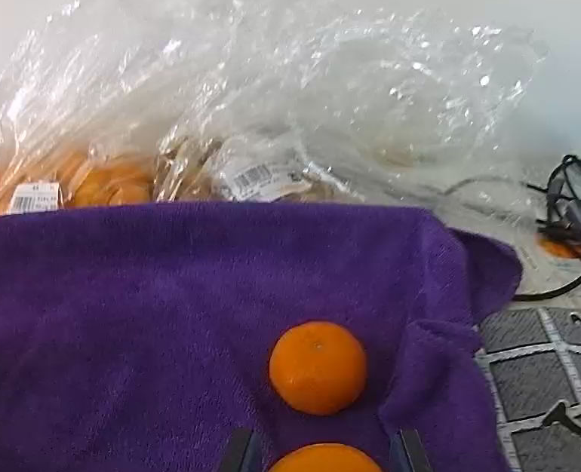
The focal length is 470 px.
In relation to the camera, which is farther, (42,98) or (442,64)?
(42,98)

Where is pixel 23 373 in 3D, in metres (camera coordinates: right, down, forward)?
(-0.142, 0.065, 0.208)

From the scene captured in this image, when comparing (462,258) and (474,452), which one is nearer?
(474,452)

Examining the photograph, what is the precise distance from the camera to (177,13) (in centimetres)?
32.1

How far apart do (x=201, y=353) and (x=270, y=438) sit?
59 millimetres

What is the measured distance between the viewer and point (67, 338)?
227 millimetres

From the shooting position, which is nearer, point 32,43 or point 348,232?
point 348,232

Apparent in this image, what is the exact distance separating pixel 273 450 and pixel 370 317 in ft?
0.291

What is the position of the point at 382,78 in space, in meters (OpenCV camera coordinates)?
(0.061, -0.112, 0.308)

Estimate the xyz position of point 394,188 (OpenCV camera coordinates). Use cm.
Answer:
(6.6, -3.1, 29.4)

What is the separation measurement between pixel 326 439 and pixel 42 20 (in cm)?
40.1

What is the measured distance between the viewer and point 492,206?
301 mm

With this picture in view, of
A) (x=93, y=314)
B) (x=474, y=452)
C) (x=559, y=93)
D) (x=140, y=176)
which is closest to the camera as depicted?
(x=474, y=452)

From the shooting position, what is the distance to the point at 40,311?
247 millimetres

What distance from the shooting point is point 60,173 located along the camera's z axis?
1.060 feet

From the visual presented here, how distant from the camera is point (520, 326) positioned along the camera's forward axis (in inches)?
8.58

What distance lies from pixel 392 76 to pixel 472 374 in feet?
0.717

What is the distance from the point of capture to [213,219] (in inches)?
10.45

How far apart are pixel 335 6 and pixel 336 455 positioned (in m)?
0.327

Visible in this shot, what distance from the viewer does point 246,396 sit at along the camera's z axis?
189 millimetres

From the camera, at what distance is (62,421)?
186 millimetres

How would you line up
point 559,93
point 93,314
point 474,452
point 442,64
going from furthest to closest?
point 559,93, point 442,64, point 93,314, point 474,452

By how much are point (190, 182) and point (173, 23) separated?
0.133 meters
